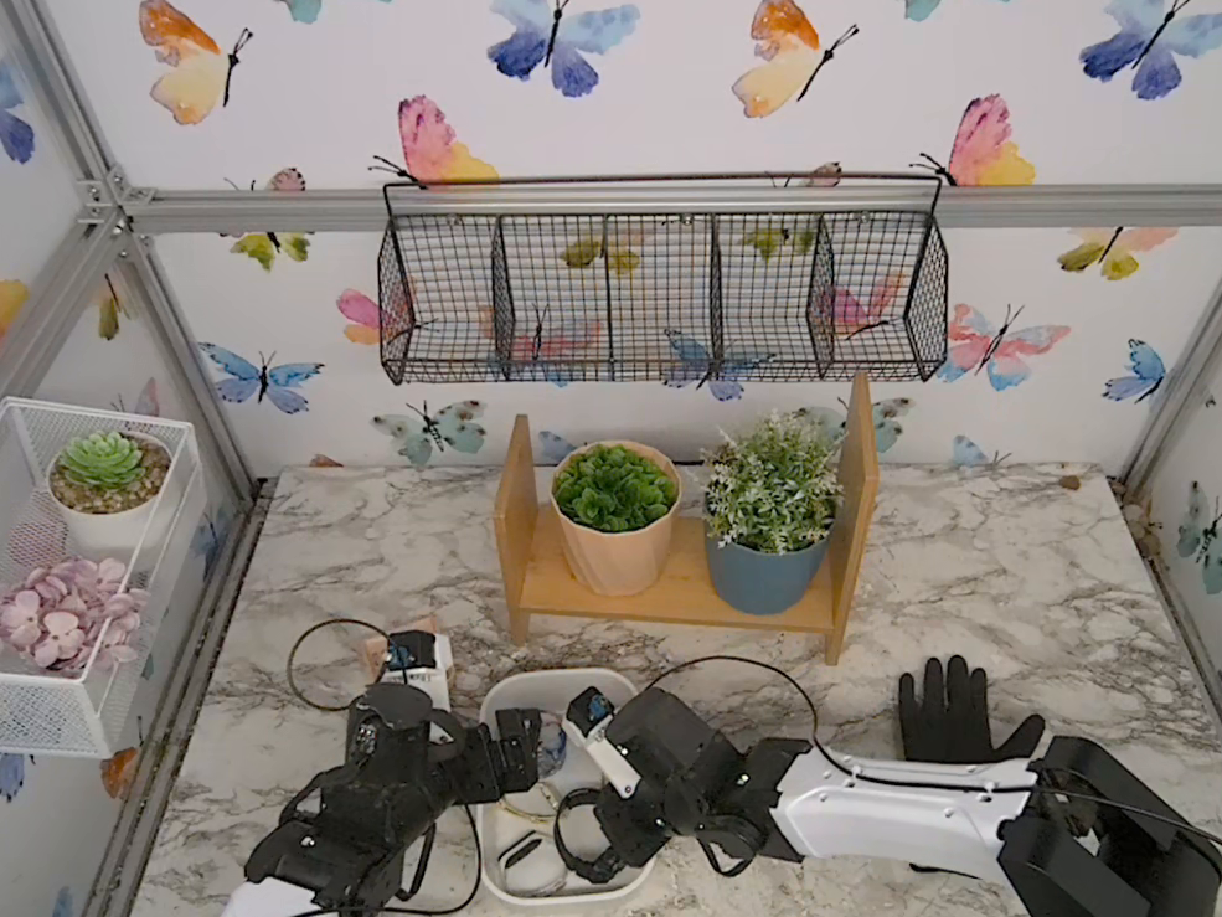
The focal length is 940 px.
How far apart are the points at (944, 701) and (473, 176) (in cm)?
74.5
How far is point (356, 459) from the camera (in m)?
1.251
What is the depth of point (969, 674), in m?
1.028
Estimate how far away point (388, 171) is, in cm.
94.8
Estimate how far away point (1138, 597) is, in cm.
111.6
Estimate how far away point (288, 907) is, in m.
0.555
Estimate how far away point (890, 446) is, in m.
1.249
